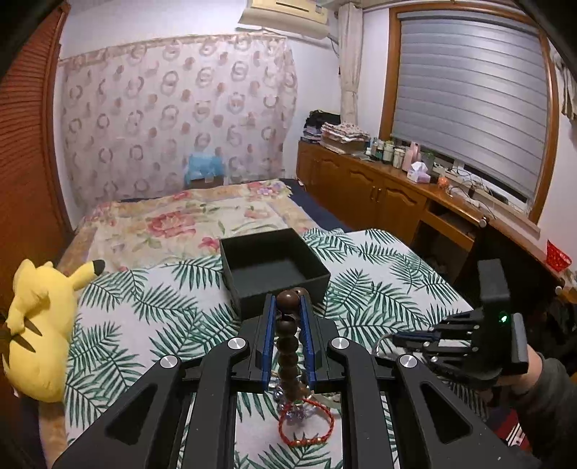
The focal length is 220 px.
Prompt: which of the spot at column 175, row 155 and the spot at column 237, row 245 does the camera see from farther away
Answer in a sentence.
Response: The spot at column 175, row 155 is the more distant one.

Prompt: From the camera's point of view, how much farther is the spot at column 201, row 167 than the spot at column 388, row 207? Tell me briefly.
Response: Approximately 0.4 metres.

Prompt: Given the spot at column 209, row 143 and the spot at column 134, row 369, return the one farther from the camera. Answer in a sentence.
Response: The spot at column 209, row 143 is further away.

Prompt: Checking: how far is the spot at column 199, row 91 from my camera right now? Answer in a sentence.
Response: Its depth is about 1.5 metres.

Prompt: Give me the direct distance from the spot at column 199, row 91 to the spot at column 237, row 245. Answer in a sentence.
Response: They're about 1.9 metres apart.

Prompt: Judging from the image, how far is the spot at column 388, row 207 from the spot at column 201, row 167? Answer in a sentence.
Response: The distance is about 1.6 metres.

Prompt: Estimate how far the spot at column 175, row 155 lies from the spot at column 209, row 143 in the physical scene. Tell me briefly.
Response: Looks like 0.3 metres.

